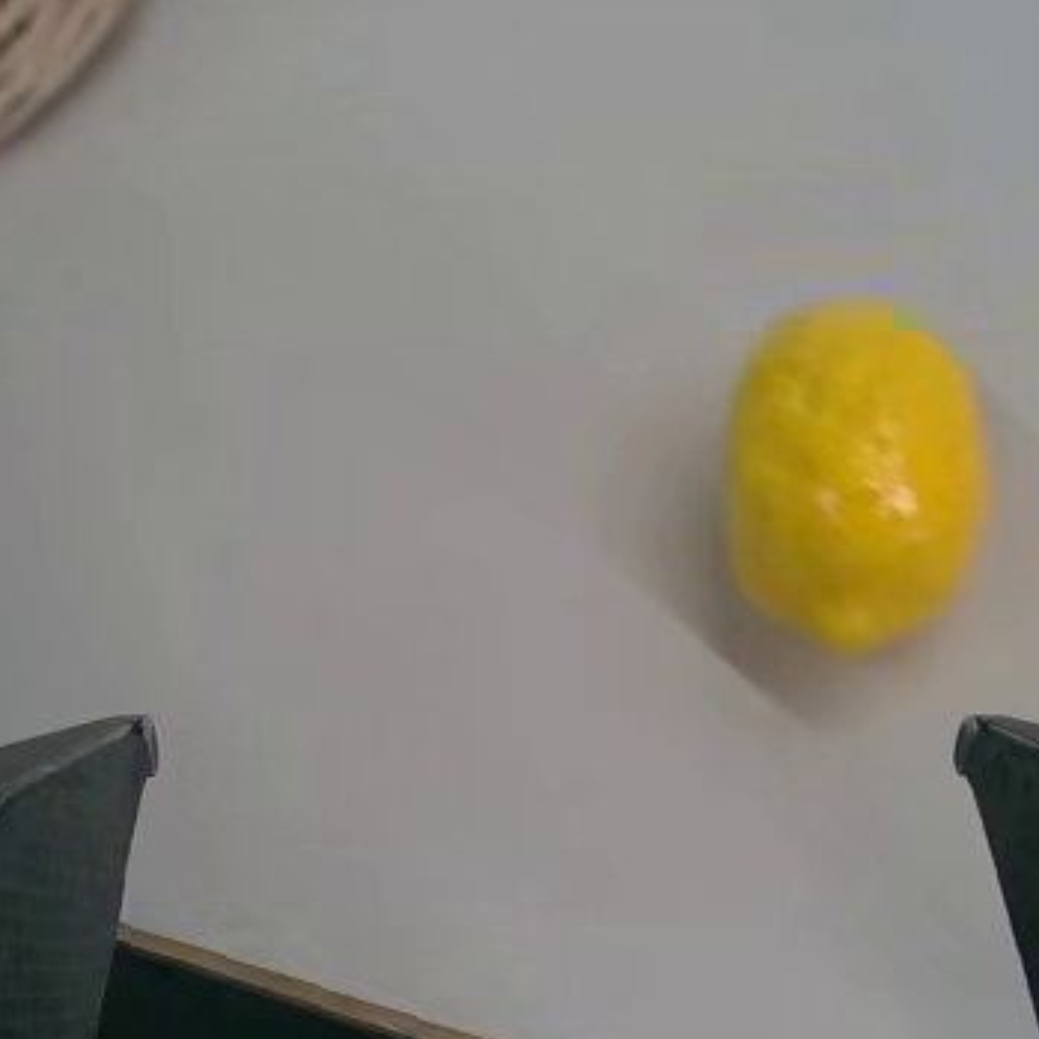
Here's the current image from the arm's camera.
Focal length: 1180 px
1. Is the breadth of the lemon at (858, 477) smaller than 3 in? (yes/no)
Yes
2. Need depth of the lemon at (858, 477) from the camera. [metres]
0.212 m
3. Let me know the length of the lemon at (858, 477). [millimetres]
70 mm
